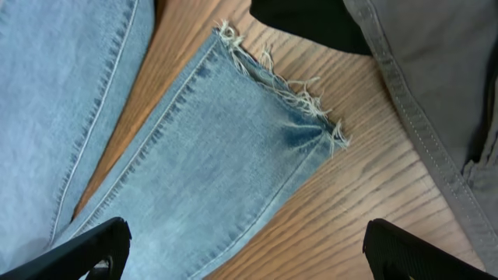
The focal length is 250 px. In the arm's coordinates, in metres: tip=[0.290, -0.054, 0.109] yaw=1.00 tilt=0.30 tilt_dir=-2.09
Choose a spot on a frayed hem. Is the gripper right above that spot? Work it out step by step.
Frayed hem: at (302, 99)
Where the gripper would land: (292, 121)
Offset right in the image ≈ 0.005 m
Offset up in the image ≈ 0.018 m
Image right, in the arm's axes = (cos(yaw), sin(yaw)) = (cos(1.00), sin(1.00)) = (0.540, 0.841)
Image up, in the arm's axes = (-sin(yaw), cos(yaw)) = (-0.841, 0.540)
Move = offset right × image right + offset up × image up = 0.005 × (0.540, 0.841) + 0.018 × (-0.841, 0.540) = (-0.012, 0.014) m
Goal = tip + move = (0.290, -0.054) + (-0.012, 0.014) = (0.278, -0.040) m
Length of the move = √((-0.012)² + 0.014²) = 0.018 m
Lined up (within 0.02 m)? 0.018 < 0.02, so yes
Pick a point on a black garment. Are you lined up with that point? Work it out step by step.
Black garment: at (312, 22)
Where the gripper would land: (292, 121)
Offset right in the image ≈ 0.007 m
Offset up in the image ≈ 0.070 m
Image right, in the arm's axes = (cos(yaw), sin(yaw)) = (cos(1.00), sin(1.00)) = (0.540, 0.841)
Image up, in the arm's axes = (-sin(yaw), cos(yaw)) = (-0.841, 0.540)
Move = offset right × image right + offset up × image up = 0.007 × (0.540, 0.841) + 0.070 × (-0.841, 0.540) = (-0.055, 0.044) m
Goal = tip + move = (0.290, -0.054) + (-0.055, 0.044) = (0.235, -0.010) m
Length of the move = √((-0.055)² + 0.044²) = 0.070 m
Lined up (within 0.02 m)? 0.070 ≥ 0.02, so no
